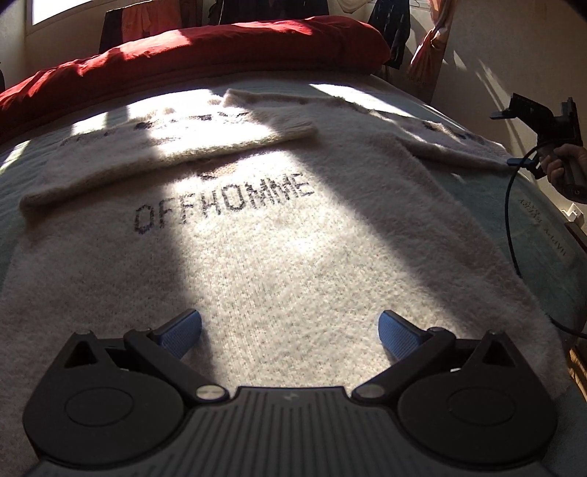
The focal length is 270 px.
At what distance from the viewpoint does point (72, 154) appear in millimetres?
253

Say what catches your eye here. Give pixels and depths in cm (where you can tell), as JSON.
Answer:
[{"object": "cable", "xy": [507, 227]}, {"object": "fluffy white sweater", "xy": [279, 249], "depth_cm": 18.7}, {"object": "bed", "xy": [550, 234]}]

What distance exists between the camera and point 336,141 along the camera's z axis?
0.300m

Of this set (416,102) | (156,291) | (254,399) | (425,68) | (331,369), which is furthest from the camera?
(425,68)

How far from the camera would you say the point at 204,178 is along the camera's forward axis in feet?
0.769

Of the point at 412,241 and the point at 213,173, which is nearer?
the point at 412,241

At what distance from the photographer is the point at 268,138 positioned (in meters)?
0.275

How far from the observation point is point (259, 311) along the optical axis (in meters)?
0.154

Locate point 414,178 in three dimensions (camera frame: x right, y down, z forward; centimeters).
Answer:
(13.2, -7.4, 26.5)

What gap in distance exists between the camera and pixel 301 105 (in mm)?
385

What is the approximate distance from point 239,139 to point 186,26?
163.9cm

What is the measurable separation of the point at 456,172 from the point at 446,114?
5.282ft

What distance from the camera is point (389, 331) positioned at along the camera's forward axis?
0.412 feet

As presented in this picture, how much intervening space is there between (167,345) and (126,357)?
0.020 m

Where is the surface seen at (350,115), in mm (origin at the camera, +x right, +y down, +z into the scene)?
(91, -200, 371)

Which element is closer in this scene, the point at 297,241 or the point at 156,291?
the point at 156,291

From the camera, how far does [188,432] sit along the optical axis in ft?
0.146

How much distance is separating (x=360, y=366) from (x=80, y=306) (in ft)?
0.582
